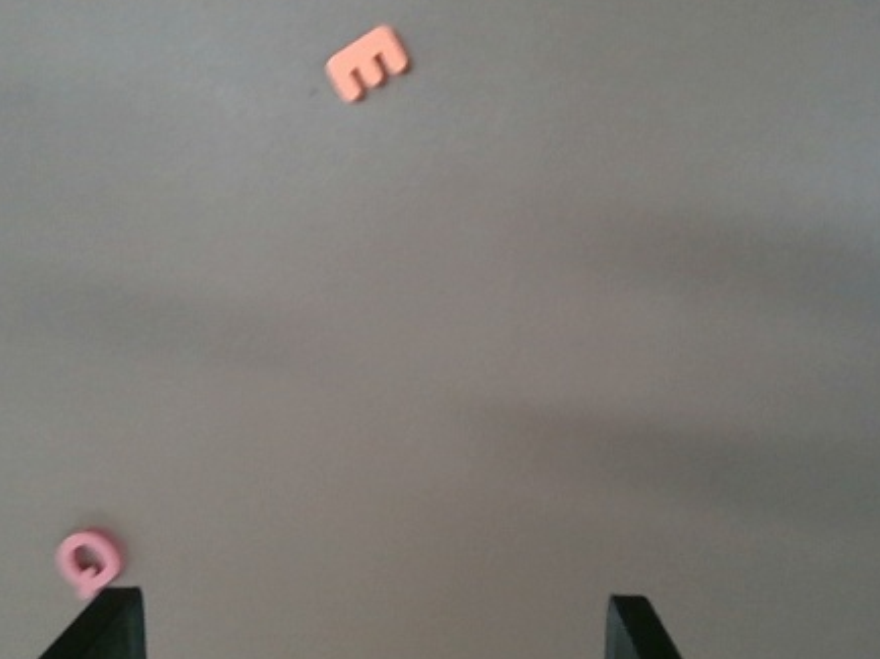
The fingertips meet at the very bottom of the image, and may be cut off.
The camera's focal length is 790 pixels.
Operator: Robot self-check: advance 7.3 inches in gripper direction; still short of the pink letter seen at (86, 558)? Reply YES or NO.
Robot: YES
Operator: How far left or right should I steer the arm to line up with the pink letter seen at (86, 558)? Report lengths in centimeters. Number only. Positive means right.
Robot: -17.2
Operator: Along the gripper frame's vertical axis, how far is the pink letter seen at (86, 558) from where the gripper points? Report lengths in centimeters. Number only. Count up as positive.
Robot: -8.0
